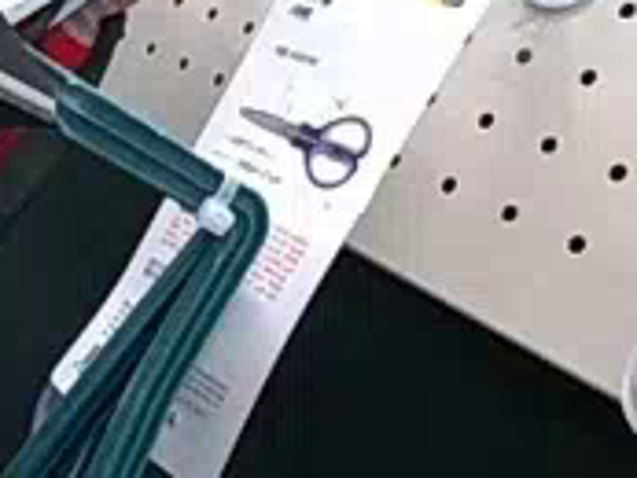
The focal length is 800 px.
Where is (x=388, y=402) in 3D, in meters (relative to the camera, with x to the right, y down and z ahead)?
(0.029, 0.067, 0.320)

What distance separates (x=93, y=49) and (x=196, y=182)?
0.161 meters

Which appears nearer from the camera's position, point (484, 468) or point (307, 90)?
point (307, 90)

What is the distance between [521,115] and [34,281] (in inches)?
12.73

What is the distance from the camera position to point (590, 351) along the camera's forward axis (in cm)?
25.8

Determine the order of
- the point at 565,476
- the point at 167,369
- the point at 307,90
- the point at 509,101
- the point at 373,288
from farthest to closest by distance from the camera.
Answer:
the point at 373,288 → the point at 509,101 → the point at 565,476 → the point at 307,90 → the point at 167,369

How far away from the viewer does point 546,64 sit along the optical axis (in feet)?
0.995

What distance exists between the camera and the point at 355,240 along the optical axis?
329 mm

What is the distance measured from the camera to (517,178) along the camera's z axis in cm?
29.4

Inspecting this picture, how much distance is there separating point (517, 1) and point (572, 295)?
0.411 ft

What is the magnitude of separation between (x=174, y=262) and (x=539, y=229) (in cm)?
13.2

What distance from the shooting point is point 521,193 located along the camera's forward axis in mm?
291

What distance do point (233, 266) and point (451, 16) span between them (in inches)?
3.61

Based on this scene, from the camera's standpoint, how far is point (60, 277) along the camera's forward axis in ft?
1.598

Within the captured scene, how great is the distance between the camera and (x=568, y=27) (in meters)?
0.303

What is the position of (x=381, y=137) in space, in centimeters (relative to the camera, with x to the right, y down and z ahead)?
(1.8, -2.7, 22.1)

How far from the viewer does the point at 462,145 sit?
1.021ft

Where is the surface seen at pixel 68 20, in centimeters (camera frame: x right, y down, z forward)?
(-9.9, -8.7, 33.8)

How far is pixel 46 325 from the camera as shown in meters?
0.480

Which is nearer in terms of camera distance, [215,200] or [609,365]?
[215,200]

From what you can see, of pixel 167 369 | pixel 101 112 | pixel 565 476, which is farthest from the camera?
pixel 565 476

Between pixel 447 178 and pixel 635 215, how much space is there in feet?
0.247

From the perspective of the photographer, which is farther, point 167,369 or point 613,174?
point 613,174
